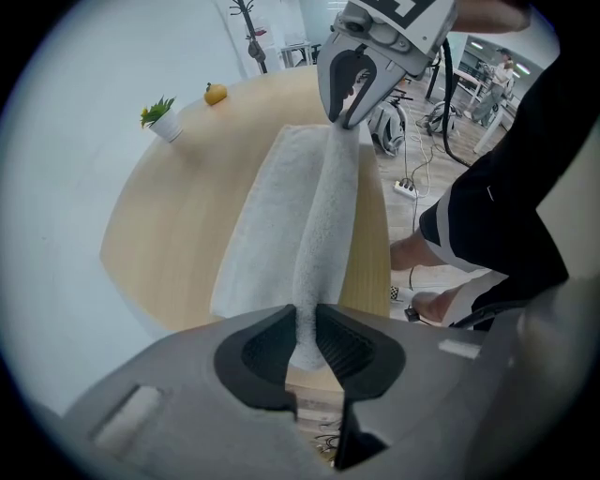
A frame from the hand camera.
Input: If I'm looking through this camera, how far away is the raised ridge at pixel (328, 206) in mm?
Output: 134
Input: please estimate depth for the spot at (270, 131)
In mm, please.
Output: 222
Input: Give me the range from the camera to the spot at (210, 301). In mm, please.
Output: 140
